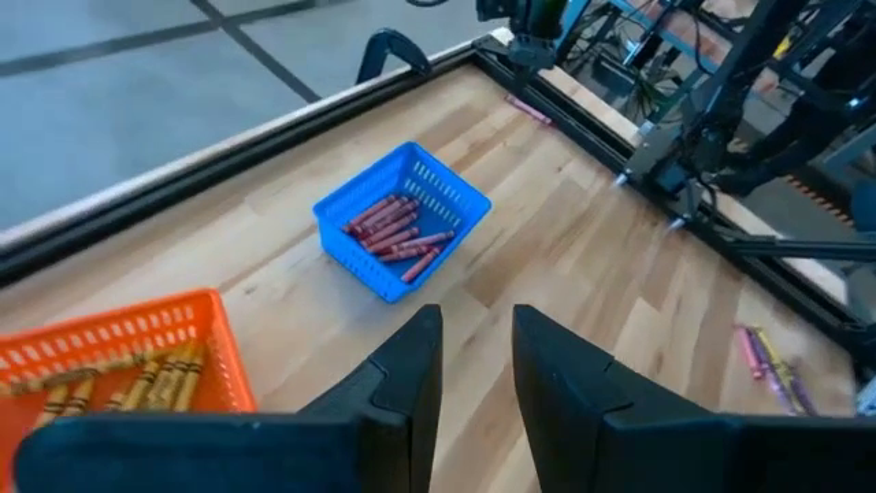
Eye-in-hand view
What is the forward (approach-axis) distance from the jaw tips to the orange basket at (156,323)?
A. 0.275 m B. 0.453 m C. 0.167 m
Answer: C.
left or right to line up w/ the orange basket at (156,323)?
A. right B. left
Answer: B.
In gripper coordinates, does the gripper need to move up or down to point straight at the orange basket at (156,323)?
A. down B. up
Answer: A.
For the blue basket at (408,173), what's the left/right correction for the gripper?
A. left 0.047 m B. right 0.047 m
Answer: A.
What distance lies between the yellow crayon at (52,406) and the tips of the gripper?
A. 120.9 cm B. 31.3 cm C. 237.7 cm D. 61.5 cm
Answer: B.
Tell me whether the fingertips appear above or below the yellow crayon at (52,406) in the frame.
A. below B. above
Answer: B.
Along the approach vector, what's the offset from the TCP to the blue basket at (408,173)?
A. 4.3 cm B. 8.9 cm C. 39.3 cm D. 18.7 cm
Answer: C.
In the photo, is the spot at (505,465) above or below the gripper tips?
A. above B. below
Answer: B.
